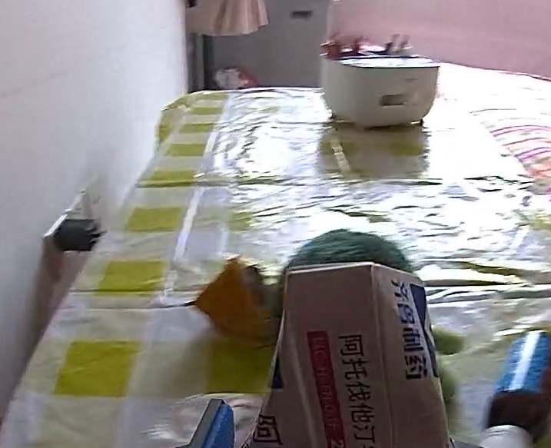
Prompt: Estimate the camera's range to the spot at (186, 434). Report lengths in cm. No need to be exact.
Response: I'd say 24 centimetres.

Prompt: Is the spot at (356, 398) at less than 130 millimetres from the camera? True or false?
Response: True

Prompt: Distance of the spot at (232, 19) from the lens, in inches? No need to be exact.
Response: 69 inches.

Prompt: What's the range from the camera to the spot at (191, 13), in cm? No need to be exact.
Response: 174 centimetres from the camera.

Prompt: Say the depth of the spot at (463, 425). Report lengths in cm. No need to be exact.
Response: Close to 26 centimetres.

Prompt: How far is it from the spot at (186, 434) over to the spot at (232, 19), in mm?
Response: Roughly 1776 millimetres.

